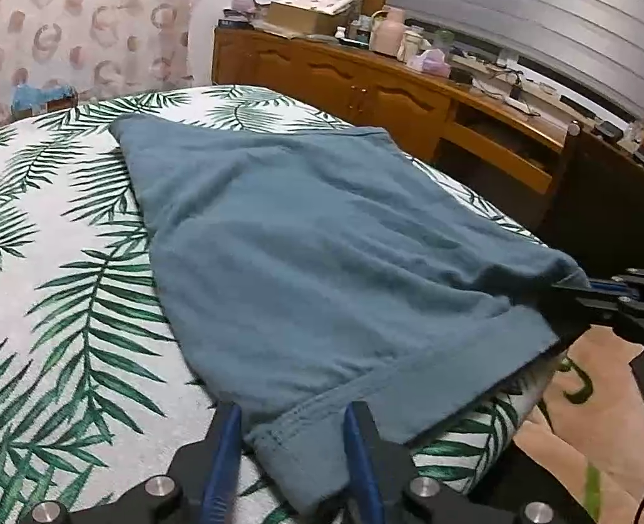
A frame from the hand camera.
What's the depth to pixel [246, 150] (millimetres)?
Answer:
That's 275 millimetres.
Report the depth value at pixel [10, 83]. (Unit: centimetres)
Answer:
I'd say 131.1 centimetres.
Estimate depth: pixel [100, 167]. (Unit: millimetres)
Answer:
That's 261 millimetres.
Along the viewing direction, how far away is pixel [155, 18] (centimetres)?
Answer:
I'd estimate 166.6 centimetres.
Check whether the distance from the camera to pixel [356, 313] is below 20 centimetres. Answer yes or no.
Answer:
yes
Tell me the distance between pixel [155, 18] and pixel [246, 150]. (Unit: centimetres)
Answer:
~205.2 centimetres
